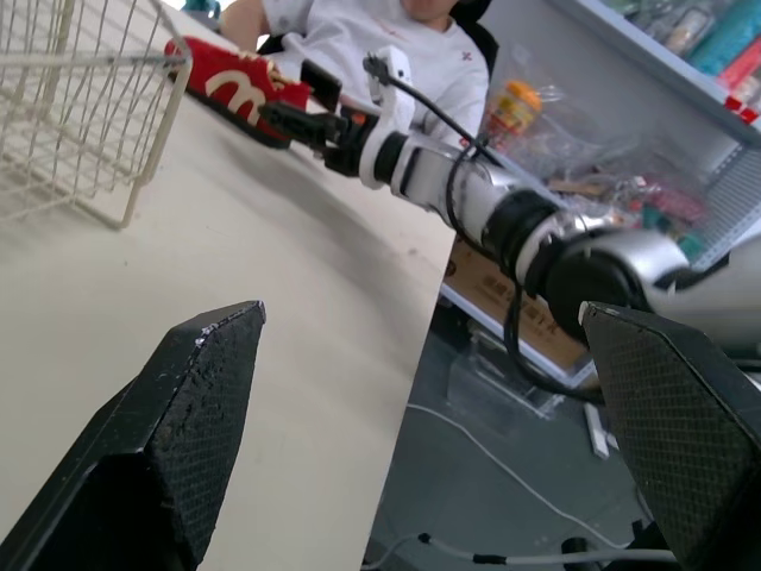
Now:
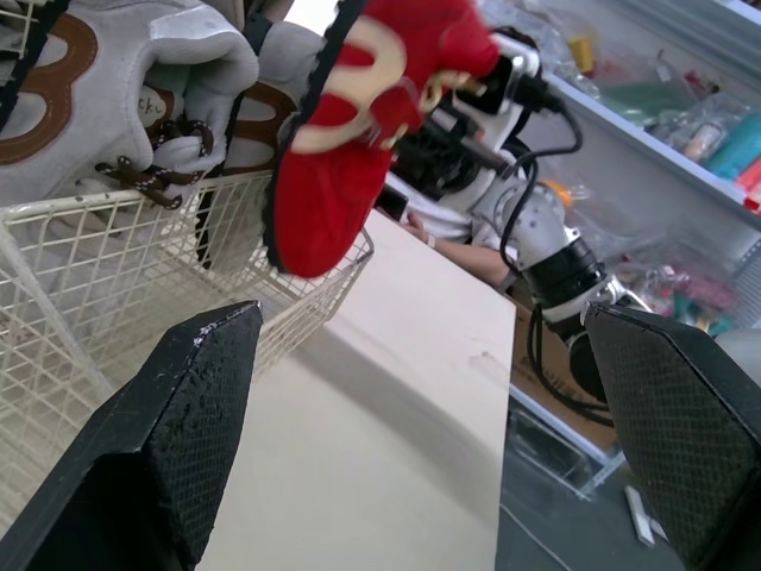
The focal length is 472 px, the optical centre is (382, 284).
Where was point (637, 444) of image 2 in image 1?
on the gripper
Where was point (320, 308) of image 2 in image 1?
[135, 160]
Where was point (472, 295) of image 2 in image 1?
hidden
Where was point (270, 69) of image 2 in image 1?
out of view
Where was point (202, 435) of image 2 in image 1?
on the gripper
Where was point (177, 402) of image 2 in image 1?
on the gripper
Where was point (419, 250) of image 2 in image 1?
hidden
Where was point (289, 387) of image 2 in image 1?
[81, 272]
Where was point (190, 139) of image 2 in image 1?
out of view
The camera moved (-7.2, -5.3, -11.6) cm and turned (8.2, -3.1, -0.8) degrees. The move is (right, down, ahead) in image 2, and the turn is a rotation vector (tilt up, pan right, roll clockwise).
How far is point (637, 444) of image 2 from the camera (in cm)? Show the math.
Same point in image 1: it moves with the camera, so can't triangulate
Estimated depth ~ 8.2 cm
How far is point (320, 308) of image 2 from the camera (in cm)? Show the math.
Same point in image 1: (135, 160)
Lens distortion: small
Without the rotation = (135, 160) rotated by (-8.2, 3.1, 0.8) degrees = (174, 229)
Parallax in x = 174 - 320 = -146 px
Pixels from centre = 174 - 382 = -208 px
Depth = (focal length * move right - pixels from centre * move ahead) / parallax = (472 * (-7.2) - (-208) * (-11.6)) / (-146) = (-3398.4 - 2412.8) / (-146) = -5811.2 / (-146) = 39.8 cm
